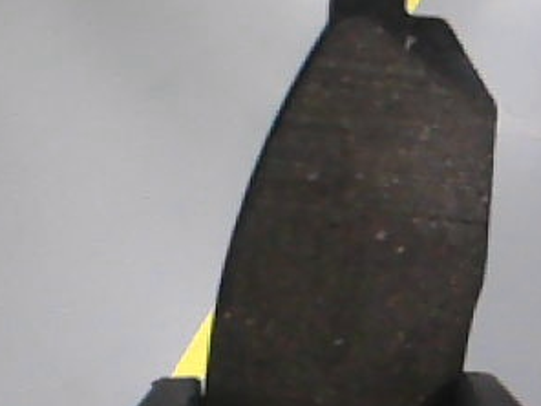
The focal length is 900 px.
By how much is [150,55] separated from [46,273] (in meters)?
0.925

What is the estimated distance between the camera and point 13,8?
2746mm

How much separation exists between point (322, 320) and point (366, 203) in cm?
1.7

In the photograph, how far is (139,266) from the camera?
1.727m

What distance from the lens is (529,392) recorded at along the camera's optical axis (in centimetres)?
144.5

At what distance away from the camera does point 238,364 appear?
12.0cm

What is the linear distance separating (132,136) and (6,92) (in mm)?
402

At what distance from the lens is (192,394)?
0.395ft

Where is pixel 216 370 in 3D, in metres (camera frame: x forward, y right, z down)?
(0.120, -0.007, 0.022)

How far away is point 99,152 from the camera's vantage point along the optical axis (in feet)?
6.772

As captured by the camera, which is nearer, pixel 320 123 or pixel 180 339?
pixel 320 123

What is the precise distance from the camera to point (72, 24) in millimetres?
2642

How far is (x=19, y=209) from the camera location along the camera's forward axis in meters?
1.890

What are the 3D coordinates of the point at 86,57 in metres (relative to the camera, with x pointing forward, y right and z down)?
(2.464, -0.491, -0.390)

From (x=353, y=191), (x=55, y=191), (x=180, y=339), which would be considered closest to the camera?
(x=353, y=191)

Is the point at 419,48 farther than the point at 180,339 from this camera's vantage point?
No

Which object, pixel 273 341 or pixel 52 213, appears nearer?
pixel 273 341

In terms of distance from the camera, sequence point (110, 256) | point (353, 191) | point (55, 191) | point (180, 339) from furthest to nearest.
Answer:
point (55, 191) → point (110, 256) → point (180, 339) → point (353, 191)

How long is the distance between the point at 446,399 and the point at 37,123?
214.6cm

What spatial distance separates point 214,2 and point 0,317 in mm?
1437

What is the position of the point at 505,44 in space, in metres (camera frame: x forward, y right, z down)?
(2.508, 0.658, -0.444)

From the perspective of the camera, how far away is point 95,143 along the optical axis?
210.1cm

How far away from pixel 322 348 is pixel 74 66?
2394 mm
